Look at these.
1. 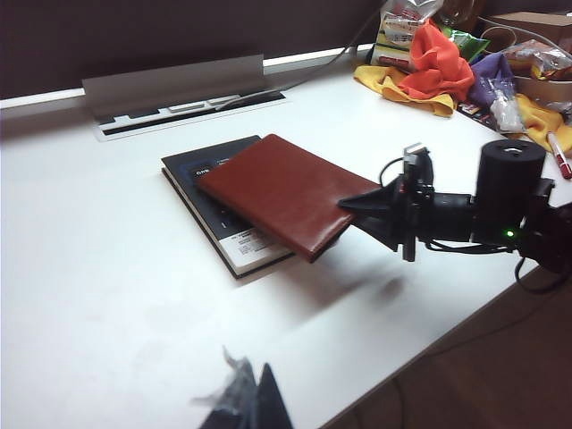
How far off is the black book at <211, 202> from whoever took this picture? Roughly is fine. 578 millimetres, roughly.
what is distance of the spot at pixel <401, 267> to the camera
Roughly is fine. Roughly 573 millimetres from the viewpoint.
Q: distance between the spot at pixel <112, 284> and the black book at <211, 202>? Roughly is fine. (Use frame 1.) 168 millimetres
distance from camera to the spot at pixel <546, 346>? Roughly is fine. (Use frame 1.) Roughly 1422 millimetres from the viewpoint.
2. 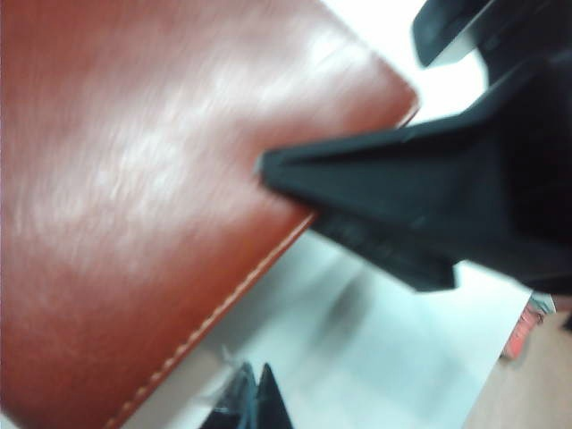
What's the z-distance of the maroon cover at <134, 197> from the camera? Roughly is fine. Somewhere near 109 millimetres.
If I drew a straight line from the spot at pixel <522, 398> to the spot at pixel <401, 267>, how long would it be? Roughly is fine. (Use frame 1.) It's about 1024 millimetres.
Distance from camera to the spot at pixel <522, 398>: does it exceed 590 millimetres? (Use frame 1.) Yes.
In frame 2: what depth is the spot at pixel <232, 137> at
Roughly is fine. Close to 122 millimetres.
